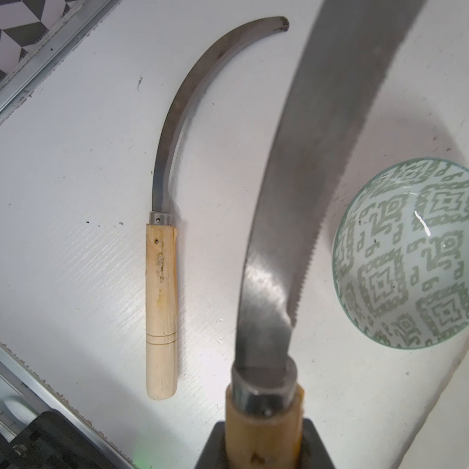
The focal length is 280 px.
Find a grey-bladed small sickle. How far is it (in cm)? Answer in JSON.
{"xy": [256, 30], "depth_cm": 21.3}
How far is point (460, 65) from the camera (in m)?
0.226
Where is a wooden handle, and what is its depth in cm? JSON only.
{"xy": [161, 235], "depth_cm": 21.1}
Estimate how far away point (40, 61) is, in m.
0.212
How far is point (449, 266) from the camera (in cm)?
21.5
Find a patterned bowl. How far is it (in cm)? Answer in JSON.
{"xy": [418, 245], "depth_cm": 22.5}
